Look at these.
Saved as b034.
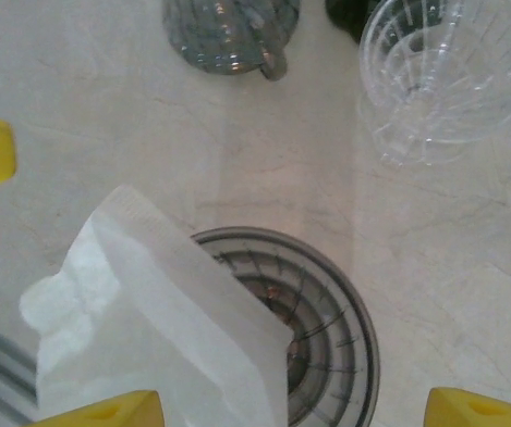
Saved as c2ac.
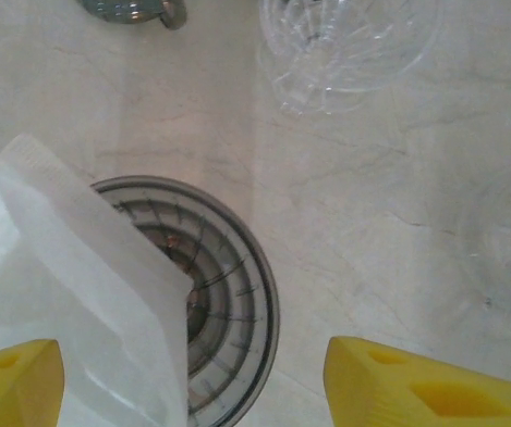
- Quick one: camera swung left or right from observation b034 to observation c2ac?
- right
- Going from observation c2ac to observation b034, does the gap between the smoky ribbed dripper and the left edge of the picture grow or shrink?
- grow
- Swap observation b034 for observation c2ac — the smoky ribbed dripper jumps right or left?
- left
